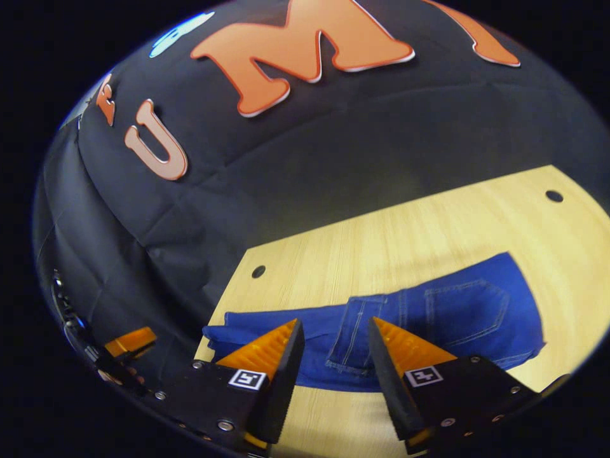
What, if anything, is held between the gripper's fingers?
Nothing
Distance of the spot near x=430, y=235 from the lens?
377 mm
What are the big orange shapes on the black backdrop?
Letters
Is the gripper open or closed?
The gripper is open.
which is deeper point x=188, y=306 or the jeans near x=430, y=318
Point x=188, y=306
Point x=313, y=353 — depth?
273 mm
